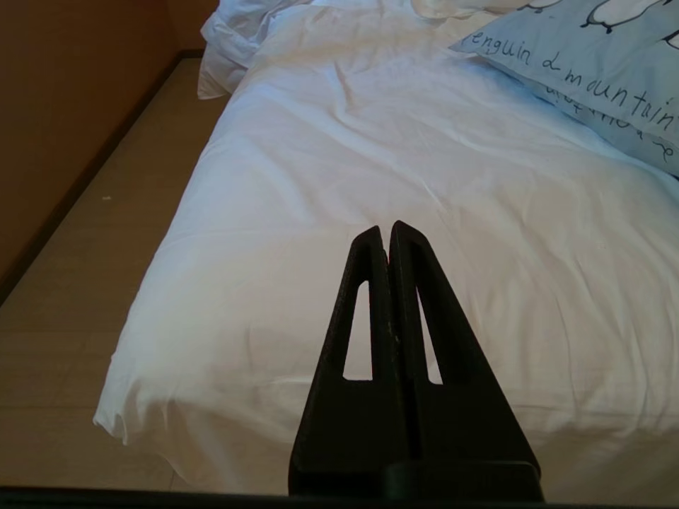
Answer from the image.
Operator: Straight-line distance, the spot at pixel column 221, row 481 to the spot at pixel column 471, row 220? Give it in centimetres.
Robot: Approximately 34.3 centimetres.
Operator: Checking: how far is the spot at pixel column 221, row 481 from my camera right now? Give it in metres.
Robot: Depth: 0.428 metres.
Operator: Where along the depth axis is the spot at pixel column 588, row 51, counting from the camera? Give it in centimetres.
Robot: The depth is 52.9 centimetres.
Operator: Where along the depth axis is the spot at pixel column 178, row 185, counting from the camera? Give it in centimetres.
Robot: It's roughly 151.0 centimetres from the lens.
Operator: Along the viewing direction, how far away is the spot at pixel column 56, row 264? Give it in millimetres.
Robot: I'd say 1281 millimetres.
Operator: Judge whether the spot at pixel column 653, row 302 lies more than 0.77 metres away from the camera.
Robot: nope
